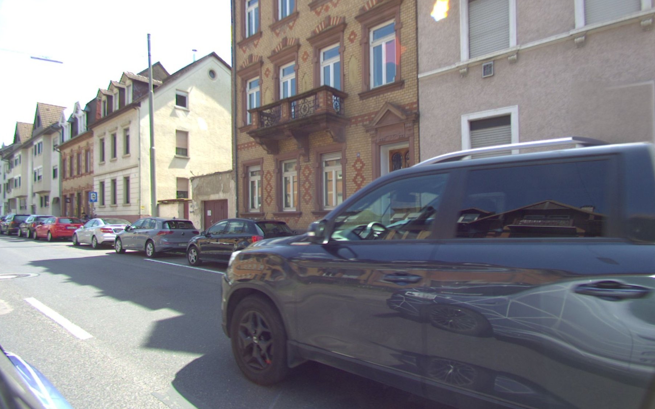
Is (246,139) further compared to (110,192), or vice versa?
(110,192)

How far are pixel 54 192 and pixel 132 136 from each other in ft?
64.5

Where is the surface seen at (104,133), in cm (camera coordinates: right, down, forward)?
(-1673, -522, 2706)

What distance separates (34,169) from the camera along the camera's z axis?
130 feet

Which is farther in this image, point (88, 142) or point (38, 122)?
point (38, 122)

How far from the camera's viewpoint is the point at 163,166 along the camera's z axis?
24068 mm

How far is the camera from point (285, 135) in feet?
41.0

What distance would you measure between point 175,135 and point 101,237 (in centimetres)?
1076

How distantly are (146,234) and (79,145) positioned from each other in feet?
80.1

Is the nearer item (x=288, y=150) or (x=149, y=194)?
(x=288, y=150)

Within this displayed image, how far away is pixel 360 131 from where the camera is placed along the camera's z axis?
11529mm

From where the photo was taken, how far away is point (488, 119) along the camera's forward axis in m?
9.10

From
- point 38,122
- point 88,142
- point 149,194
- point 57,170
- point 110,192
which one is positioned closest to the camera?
point 149,194

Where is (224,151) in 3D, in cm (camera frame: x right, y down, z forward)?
(-792, -395, 2780)

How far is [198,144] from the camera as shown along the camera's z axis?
1026 inches

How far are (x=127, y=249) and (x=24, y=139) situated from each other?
146 feet

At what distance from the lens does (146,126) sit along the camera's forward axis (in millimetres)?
23279

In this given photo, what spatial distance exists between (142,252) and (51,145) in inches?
1332

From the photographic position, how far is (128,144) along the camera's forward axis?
946 inches

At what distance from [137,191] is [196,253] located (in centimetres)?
1528

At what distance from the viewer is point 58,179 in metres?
35.4

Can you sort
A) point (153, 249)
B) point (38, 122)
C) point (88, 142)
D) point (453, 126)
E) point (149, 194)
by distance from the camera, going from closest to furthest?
point (453, 126), point (153, 249), point (149, 194), point (88, 142), point (38, 122)

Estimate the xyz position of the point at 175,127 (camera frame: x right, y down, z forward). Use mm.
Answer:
(-10471, -5153, 24805)
